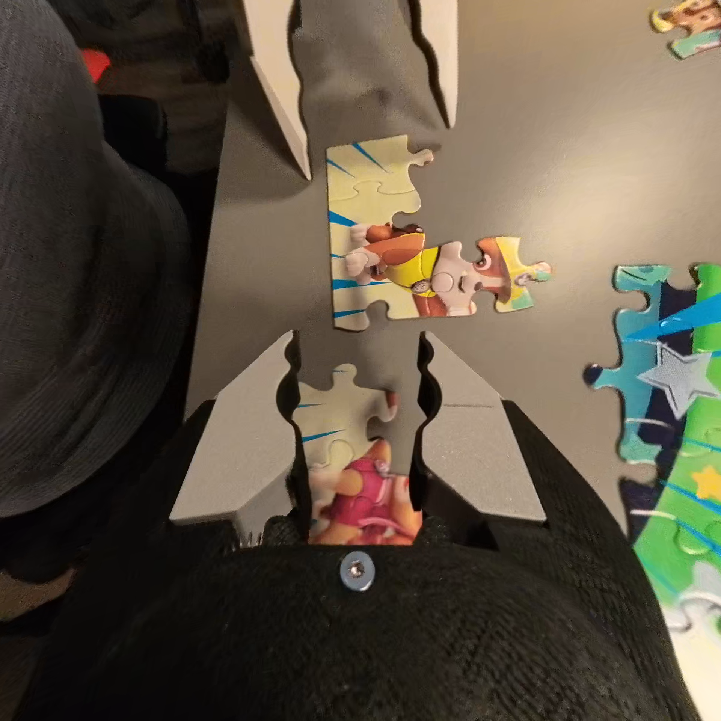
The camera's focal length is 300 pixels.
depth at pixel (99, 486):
25.2 centimeters
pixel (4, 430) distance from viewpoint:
18.8 centimeters
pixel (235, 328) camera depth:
19.5 centimeters
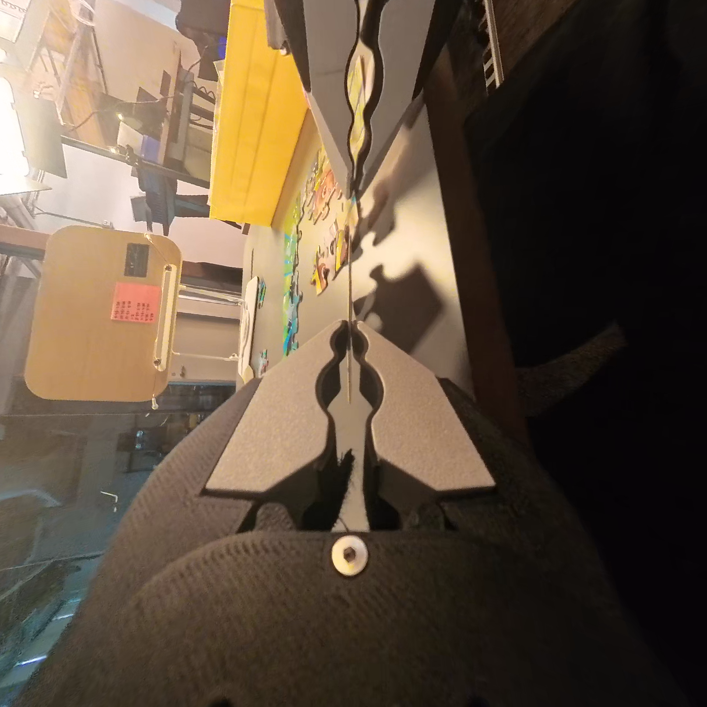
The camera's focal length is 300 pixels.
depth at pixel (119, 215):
439.2 centimeters
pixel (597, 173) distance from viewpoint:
15.3 centimeters
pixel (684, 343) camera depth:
12.9 centimeters
